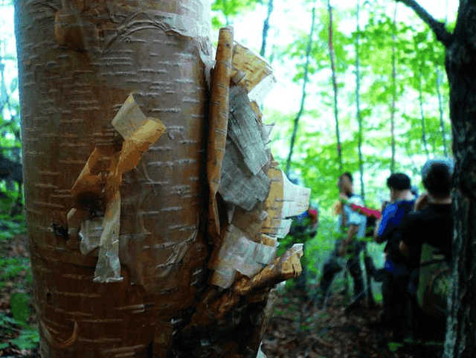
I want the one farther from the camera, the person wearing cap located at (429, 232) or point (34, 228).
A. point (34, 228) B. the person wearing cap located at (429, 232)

B

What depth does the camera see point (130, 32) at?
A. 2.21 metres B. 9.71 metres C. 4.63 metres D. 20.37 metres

A

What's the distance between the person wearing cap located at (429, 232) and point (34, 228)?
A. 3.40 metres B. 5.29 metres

A

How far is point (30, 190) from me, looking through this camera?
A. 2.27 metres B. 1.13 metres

A

